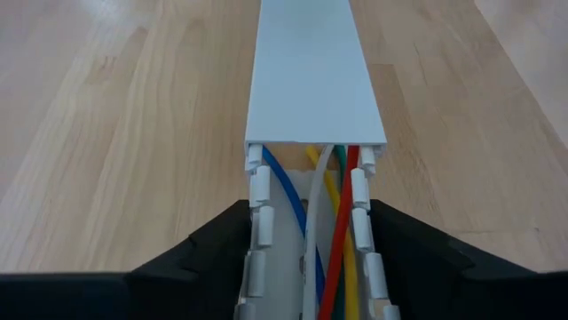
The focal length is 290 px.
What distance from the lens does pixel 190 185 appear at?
149 millimetres

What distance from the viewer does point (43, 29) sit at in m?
0.21

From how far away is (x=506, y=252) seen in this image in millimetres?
135

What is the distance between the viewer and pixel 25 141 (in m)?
0.16

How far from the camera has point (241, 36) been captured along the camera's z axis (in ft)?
0.69

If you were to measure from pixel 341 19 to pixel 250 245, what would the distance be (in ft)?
0.40

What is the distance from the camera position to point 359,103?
117 millimetres

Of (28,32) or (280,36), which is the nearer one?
(280,36)

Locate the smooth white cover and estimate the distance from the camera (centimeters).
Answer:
[311,81], 12.3 centimeters

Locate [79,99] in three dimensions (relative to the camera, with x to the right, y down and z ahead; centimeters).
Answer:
(-12.8, -3.9, 17.6)

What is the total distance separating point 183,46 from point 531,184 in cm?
23.2

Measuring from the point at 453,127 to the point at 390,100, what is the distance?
0.134ft

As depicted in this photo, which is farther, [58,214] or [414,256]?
[58,214]

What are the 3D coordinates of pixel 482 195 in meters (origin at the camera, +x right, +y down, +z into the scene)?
(0.104, 0.017, 0.150)

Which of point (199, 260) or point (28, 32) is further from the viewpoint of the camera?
point (28, 32)

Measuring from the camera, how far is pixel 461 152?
0.16 meters

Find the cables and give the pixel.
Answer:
[287, 188]

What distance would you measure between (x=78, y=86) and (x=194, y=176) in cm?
10.5

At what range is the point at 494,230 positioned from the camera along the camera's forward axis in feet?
0.46
